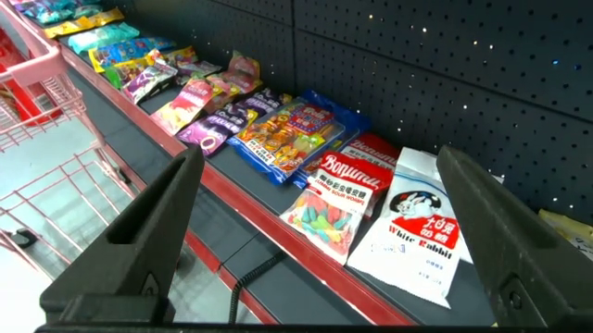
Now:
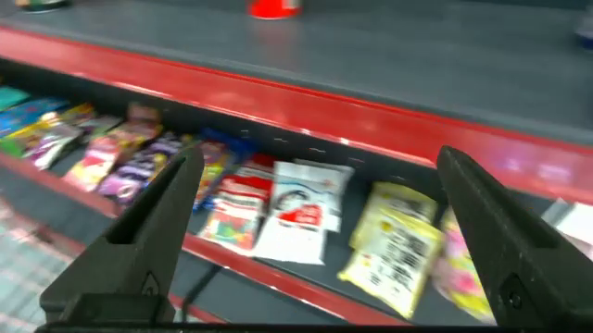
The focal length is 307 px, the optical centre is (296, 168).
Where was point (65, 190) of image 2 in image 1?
[149, 128]
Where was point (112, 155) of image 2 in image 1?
[203, 102]
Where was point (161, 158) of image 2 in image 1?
[253, 115]
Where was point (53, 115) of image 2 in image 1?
[158, 53]
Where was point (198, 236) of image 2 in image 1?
[280, 217]
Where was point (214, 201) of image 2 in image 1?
[307, 179]
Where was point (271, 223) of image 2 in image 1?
[381, 227]
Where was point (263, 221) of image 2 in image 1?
[368, 222]
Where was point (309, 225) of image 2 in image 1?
[436, 244]
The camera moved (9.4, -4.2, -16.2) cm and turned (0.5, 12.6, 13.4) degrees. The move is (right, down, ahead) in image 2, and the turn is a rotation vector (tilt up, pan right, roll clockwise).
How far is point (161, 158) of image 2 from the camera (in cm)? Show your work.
Same point in image 1: (253, 115)
Lens distortion: small
Corrected for the turn = (253, 115) rotated by (-0.5, -12.6, -13.4) degrees = (170, 135)
Parallax in y = 135 - 158 = -23 px
Pixels from centre = 135 - 168 = -33 px
Depth = (focal length * move down - pixels from centre * move ahead) / parallax = (307 * (-4.2) - (-33) * (-16.2)) / (-23) = (-1289.4 - 534.6) / (-23) = -1824 / (-23) = 79.3 cm
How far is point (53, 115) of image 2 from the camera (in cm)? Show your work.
Same point in image 1: (158, 53)
Lens distortion: small
Corrected for the turn = (158, 53) rotated by (-0.5, -12.6, -13.4) degrees = (40, 88)
Parallax in y = 88 - 115 = -27 px
Pixels from centre = 88 - 168 = -80 px
Depth = (focal length * move down - pixels from centre * move ahead) / parallax = (307 * (-4.2) - (-80) * (-16.2)) / (-27) = (-1289.4 - 1296) / (-27) = -2585.4 / (-27) = 95.8 cm
